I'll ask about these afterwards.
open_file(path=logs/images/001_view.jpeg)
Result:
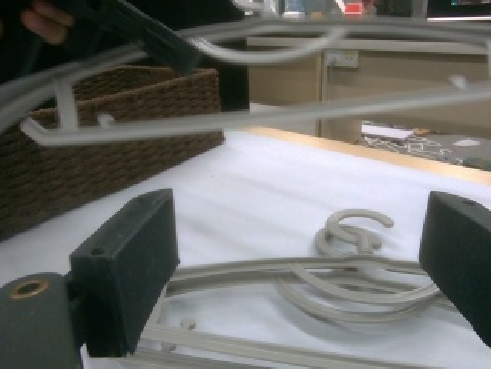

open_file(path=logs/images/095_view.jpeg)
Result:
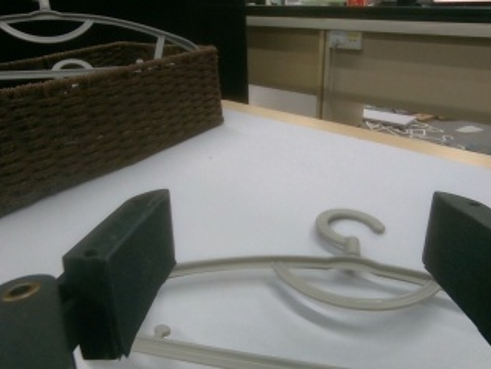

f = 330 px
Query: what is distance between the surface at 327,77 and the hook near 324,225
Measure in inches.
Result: 67.8
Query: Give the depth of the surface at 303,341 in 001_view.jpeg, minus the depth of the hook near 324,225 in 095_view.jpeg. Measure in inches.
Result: -2.9
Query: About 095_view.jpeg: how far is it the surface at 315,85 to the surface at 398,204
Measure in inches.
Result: 67.7
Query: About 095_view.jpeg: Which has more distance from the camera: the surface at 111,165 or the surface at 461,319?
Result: surface at 111,165
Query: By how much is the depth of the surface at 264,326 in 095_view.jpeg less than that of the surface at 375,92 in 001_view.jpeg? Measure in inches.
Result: 58.9
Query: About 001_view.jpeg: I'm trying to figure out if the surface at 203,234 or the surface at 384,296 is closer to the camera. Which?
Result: surface at 384,296
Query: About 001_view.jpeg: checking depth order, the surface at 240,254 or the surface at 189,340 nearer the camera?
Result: surface at 189,340
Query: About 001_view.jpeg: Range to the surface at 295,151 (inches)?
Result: 21.2
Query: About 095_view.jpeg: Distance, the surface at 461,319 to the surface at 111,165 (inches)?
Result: 15.9
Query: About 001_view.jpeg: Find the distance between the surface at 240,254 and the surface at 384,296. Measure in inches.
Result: 5.3
